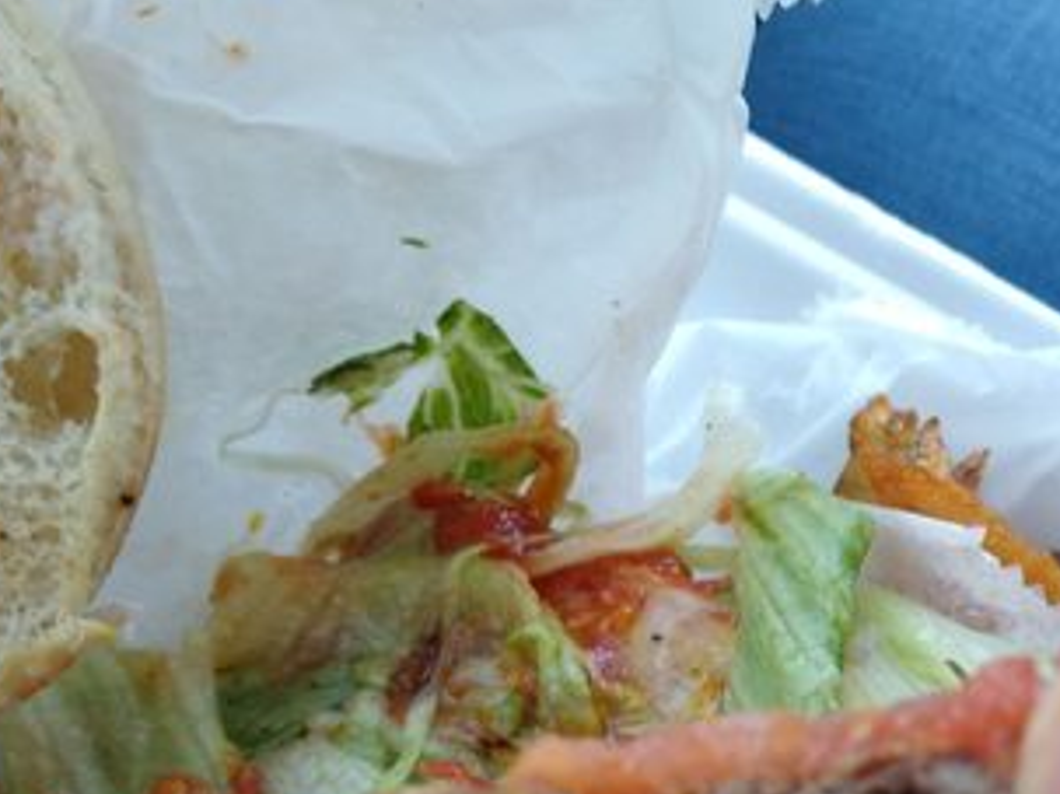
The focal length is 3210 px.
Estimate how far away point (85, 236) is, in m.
0.378
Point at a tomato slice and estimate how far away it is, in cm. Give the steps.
Location: (785, 746)
Edge pixels: (505, 781), (1030, 711)
Apparent span = sqrt((1030 - 505)**2 + (781 - 711)**2) = 530 px
Actual span ~ 4.2 cm
Depth = focal length * actual span / apparent span = 3210 * 4.2 / 530 = 25.4 cm
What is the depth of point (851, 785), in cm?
25.1
